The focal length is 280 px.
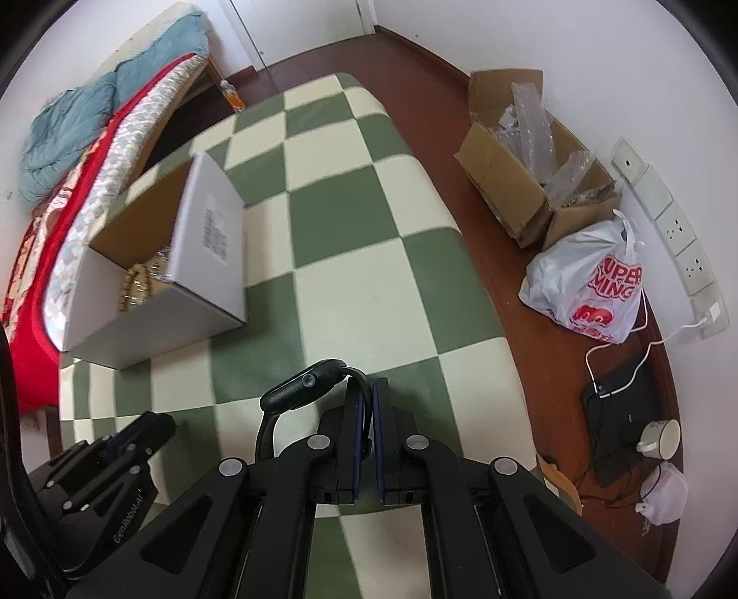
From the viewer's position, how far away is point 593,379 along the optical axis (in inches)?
18.72

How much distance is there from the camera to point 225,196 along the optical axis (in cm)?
18.8

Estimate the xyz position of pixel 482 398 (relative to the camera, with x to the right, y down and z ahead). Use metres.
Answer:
(0.063, 0.047, 0.141)

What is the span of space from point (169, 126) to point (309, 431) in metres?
2.418

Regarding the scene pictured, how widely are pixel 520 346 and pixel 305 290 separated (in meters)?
0.536

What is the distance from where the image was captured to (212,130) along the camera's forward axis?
306 mm

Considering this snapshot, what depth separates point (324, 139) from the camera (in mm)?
235

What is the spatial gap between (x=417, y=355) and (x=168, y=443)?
7.99 inches

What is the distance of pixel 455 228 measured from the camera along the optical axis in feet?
0.597

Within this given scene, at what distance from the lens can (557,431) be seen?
0.478 meters

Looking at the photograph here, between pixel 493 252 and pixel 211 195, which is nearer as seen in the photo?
pixel 211 195

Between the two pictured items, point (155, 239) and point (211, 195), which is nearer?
point (211, 195)

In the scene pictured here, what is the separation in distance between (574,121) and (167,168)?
0.885 metres

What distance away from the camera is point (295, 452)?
74 millimetres

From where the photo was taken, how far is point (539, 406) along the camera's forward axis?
506 mm

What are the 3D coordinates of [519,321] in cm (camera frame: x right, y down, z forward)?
(34.1, 1.8, 57.1)

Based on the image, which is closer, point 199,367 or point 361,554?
point 361,554

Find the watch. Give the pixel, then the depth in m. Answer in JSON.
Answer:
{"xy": [303, 385], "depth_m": 0.104}
